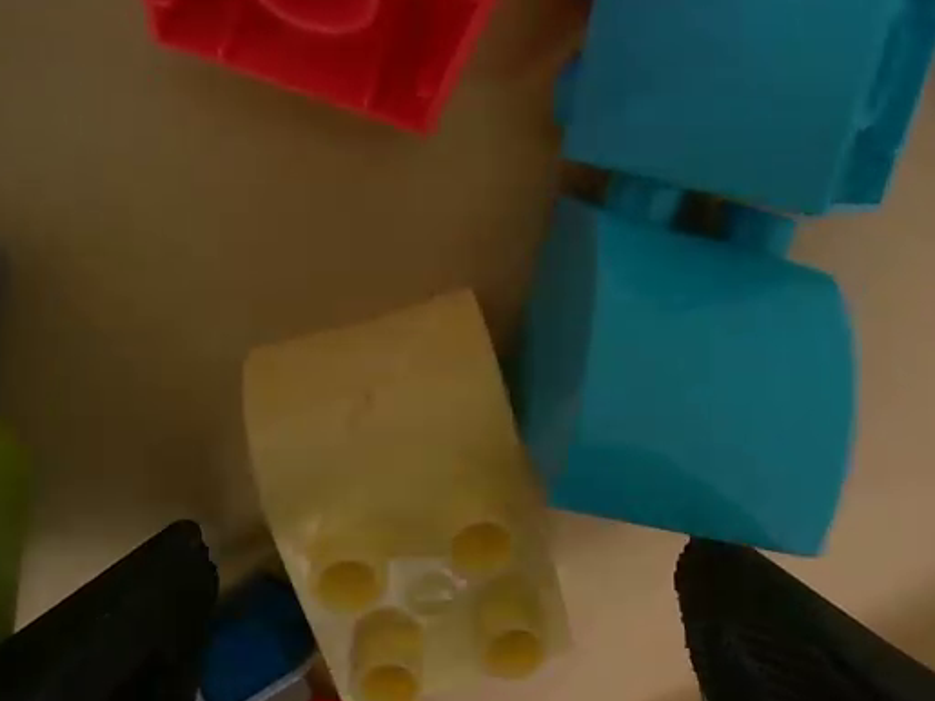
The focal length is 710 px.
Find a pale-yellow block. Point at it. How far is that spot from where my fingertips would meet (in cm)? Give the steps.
Where the fingertips would meet: pixel (442, 563), depth ≈ 9.5 cm
Pale-yellow block: pixel (407, 491), depth ≈ 8.6 cm
Ahead = object depth - fingertip depth = 8.6 - 9.5 = -0.9 cm
Right of the fingertips ≈ -0.4 cm
Down from the fingertips ≈ -1.2 cm
Total distance = √(ahead² + right² + down²) = √((-0.9)² + (-0.4)² + (-1.2)²) = 1.6 cm
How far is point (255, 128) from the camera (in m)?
0.090
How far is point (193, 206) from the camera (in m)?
0.093
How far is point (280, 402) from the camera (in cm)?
8.8
